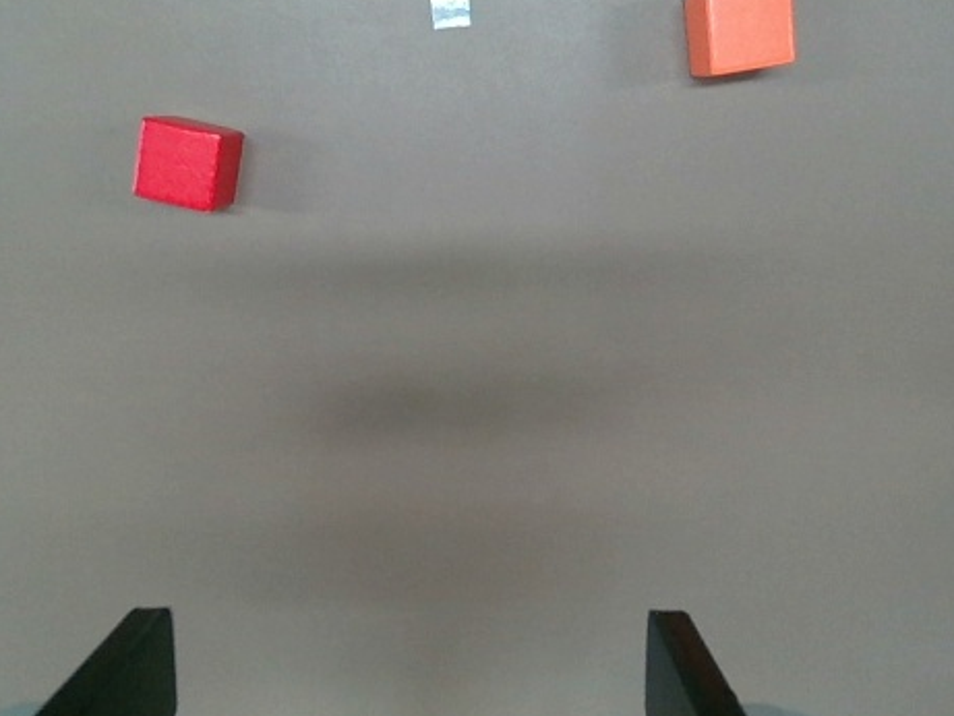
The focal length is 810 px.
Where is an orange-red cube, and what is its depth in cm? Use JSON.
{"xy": [739, 25], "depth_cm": 46.5}
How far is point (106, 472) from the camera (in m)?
0.592
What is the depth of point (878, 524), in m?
0.604
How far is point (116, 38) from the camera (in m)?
0.508
